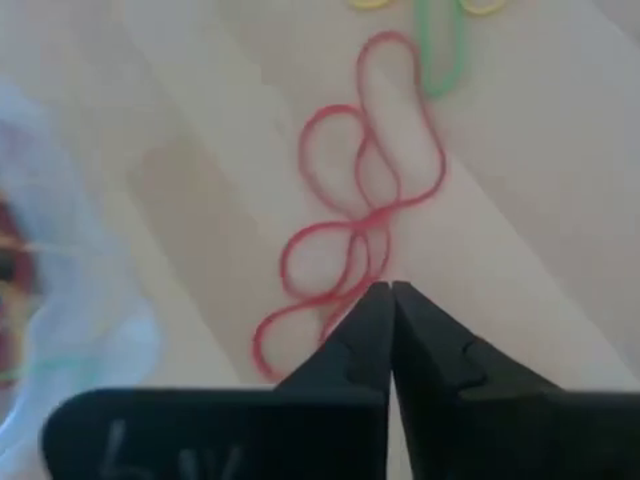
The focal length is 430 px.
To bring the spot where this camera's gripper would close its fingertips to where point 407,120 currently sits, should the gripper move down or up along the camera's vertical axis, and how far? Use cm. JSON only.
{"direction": "up", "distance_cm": 7.5}

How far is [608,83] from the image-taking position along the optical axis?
0.183 meters

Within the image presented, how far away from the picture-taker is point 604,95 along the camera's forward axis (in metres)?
0.183

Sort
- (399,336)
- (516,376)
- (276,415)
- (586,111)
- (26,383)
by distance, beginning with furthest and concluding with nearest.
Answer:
(26,383) > (586,111) > (399,336) > (516,376) > (276,415)

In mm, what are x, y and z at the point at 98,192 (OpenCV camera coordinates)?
(-118, -25, 237)

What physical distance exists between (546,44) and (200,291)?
0.199 meters

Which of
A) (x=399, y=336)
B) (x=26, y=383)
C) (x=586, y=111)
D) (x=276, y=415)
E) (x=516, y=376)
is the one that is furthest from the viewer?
(x=26, y=383)

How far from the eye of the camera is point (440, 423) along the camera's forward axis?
0.068 meters

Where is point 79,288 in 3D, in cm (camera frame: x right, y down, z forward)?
(-12.3, 2.5, 22.8)

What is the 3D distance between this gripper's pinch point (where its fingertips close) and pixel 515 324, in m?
0.095

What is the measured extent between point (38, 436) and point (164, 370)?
7.4 cm

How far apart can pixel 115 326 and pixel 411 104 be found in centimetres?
18.1

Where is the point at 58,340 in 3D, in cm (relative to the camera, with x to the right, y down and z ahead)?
(-13.3, 5.1, 22.6)

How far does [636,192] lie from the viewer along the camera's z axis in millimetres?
173

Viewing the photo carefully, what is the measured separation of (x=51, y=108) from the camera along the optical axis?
25.4cm

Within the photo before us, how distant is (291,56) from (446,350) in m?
0.193

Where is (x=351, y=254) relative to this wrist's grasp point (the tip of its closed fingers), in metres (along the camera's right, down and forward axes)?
(-0.002, -0.012, 0.090)

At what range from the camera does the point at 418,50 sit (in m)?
0.207

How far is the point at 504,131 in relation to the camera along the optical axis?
0.191 m

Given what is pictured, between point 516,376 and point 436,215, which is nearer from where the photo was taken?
point 516,376

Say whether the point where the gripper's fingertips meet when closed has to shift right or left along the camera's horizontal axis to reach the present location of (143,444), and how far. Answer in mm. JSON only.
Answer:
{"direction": "left", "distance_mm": 31}

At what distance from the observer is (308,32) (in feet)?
0.732

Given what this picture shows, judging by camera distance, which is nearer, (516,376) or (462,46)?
(516,376)

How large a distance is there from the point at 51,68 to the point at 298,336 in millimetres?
214

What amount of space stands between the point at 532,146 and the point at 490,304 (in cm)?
7.3

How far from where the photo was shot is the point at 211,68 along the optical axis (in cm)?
23.3

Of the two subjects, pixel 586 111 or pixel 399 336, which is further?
pixel 586 111
